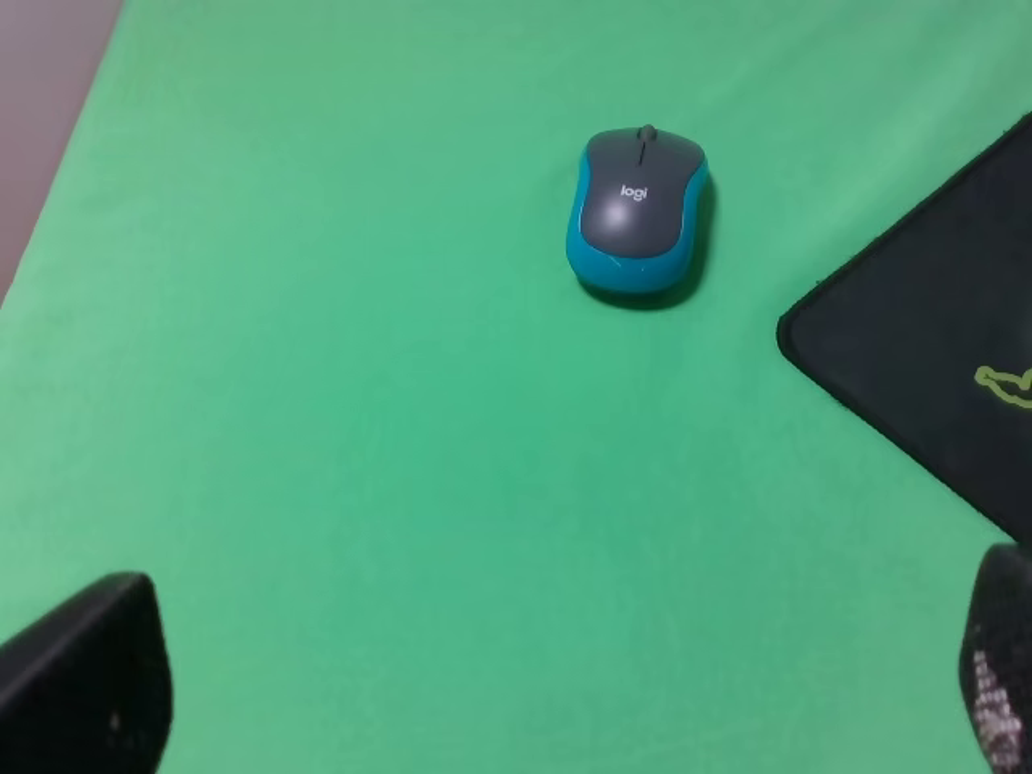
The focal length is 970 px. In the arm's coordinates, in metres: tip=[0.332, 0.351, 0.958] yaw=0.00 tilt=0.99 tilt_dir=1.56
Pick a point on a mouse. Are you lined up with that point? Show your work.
Mouse: at (642, 176)
Spot straight below the gripper: below the image
Offset right in the image ≈ 0.052 m
Offset up in the image ≈ 0.263 m
Image right, in the arm's axes = (cos(yaw), sin(yaw)) = (cos(0.00), sin(0.00)) = (1.000, 0.000)
Image up, in the arm's axes = (-sin(yaw), cos(yaw)) = (0.000, 1.000)
Move = offset right · image right + offset up · image up = 0.052 · (1.000, 0.000) + 0.263 · (0.000, 1.000) = (0.052, 0.263) m
New position = tip + move = (0.332, 0.351) + (0.052, 0.263) = (0.384, 0.614) m
Length of the move = √(0.052² + 0.263²) = 0.268 m
Lined up (within 0.02 m)? 0.268 ≥ 0.02, so no
